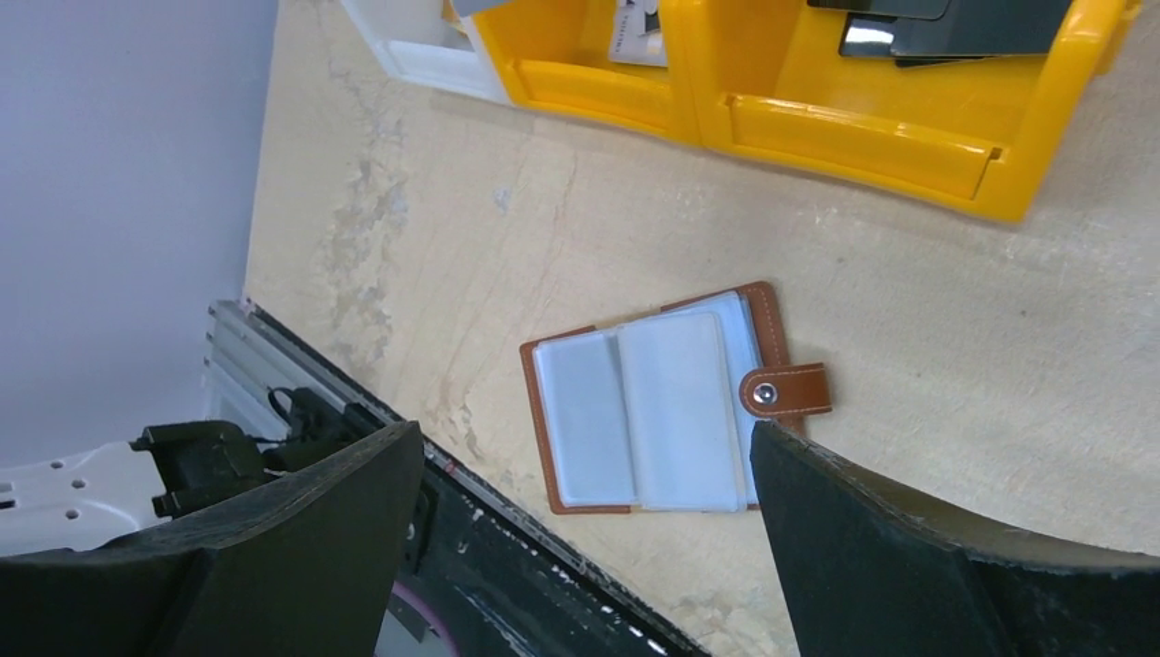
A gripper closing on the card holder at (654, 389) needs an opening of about 0.10 meters.
